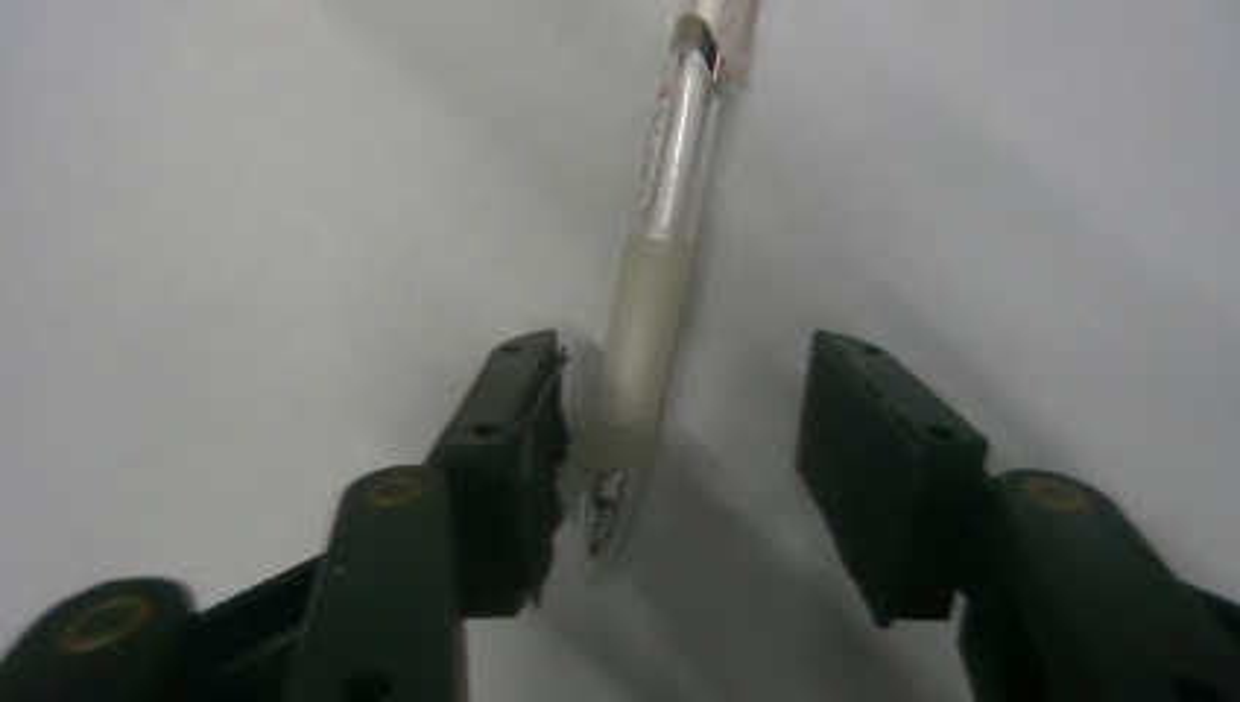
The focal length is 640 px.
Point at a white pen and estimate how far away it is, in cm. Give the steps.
Position in the image: (709, 54)
Edge pixels: (622, 273), (685, 288)
Apparent size = √((685 − 622)² + (288 − 273)²) = 65 px
True size ≈ 1.1 cm
Depth = focal length × true size ÷ apparent size = 640 × 1.1 ÷ 65 = 10.8 cm
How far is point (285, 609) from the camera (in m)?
0.064
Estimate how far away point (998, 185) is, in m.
0.116
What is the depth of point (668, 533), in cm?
10.8
